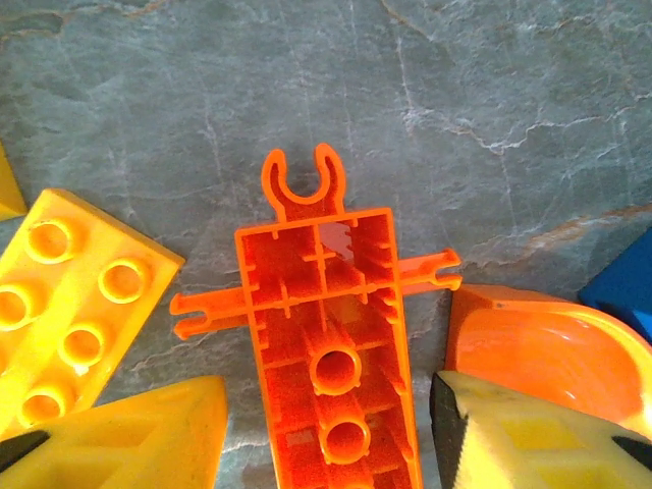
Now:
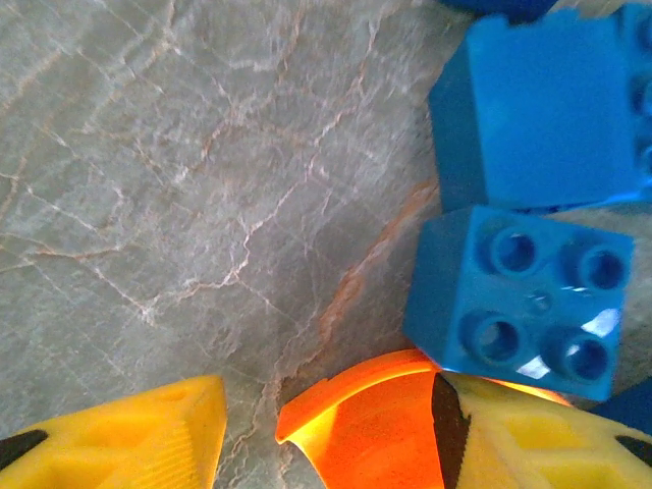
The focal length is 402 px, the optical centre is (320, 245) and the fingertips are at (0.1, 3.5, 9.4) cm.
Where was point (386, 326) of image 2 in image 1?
[570, 282]
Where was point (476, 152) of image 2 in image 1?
out of view
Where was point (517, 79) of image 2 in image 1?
out of view
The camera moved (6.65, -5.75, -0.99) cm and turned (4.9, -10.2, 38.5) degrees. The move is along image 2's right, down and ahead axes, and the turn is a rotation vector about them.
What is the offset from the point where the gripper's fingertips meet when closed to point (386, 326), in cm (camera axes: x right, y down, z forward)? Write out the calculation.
In image 1: (570, 282)
Lens distortion: small
Corrected for the turn = (570, 282) rotated by (-4.9, 10.2, -38.5) degrees = (650, 110)
Disparity in x = 650 - 386 = 264 px
Pixels from centre = 650 - 320 = 330 px
Depth = (focal length × move right - pixels from centre × move ahead) / disparity = (402 × 6.65 - 330 × (-0.99)) / 264 = (2673.3 - (-326.7)) / 264 = 3000 / 264 = 11.4 cm
Right of the camera = (x - centre x) × depth / focal length = (386 - 320) × 11.4 / 402 = 1.9 cm
Down from the camera = (y - centre y) × depth / focal length = (326 - 245) × 11.4 / 402 = 2.3 cm
From the fingertips = (right, down, depth) - fingertips = (1.9, 2.3, 11.4) - (0.1, 3.5, 9.4) = (1.8, -1.2, 2.0) cm
Would the fingertips close on that exact spot? no
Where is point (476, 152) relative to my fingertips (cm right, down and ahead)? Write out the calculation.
In image 1: out of view, so can't triangulate
Estimated depth ≈ 8.5 cm
Right of the camera = (x - centre x) × depth / focal length = (476 - 320) × 8.5 / 402 = 3.3 cm
Down from the camera = (y - centre y) × depth / focal length = (152 - 245) × 8.5 / 402 = -2.0 cm
From the fingertips = (right, down, depth) - fingertips = (3.3, -2.0, 8.5) - (0.1, 3.5, 9.4) = (3.2, -5.5, -0.9) cm
Would the fingertips close on that exact spot? no
